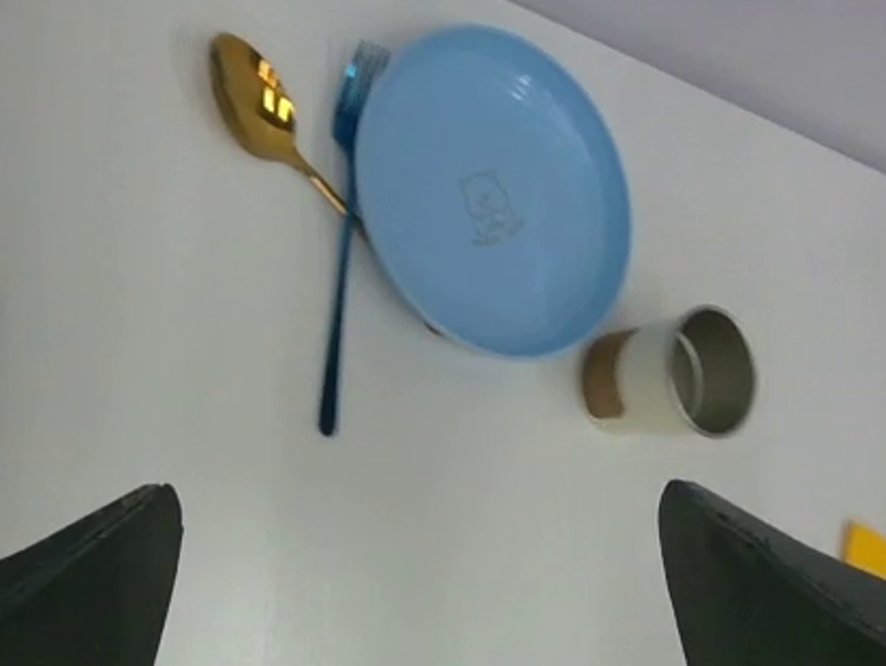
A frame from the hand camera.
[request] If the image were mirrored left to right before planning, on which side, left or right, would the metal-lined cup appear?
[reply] left
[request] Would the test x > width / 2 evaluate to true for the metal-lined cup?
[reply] yes
